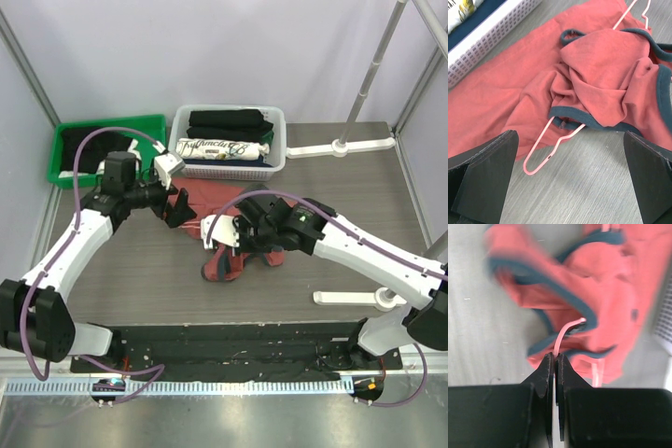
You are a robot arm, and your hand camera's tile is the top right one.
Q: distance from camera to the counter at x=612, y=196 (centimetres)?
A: ~31.6 cm
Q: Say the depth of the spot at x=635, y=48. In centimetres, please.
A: ~27.8 cm
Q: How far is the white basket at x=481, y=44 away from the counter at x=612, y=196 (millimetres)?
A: ~338 mm
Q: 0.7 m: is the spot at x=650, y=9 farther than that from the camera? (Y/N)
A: N
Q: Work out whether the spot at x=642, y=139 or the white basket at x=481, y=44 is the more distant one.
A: the white basket at x=481, y=44
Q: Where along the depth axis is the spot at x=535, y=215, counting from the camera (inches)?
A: ~12.1 in
